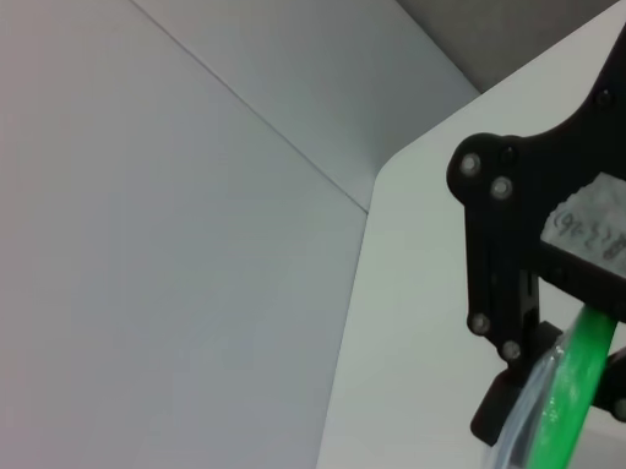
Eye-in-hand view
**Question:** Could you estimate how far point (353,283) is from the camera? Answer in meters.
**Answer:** about 0.575 m

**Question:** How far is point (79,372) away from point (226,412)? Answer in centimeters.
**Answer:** about 9.8 cm

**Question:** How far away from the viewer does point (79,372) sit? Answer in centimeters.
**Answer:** about 39.9 cm

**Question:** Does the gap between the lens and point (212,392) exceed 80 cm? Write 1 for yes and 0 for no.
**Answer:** 0

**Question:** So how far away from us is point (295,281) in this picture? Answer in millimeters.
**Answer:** about 534 mm

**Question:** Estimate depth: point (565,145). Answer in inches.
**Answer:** about 5.2 in

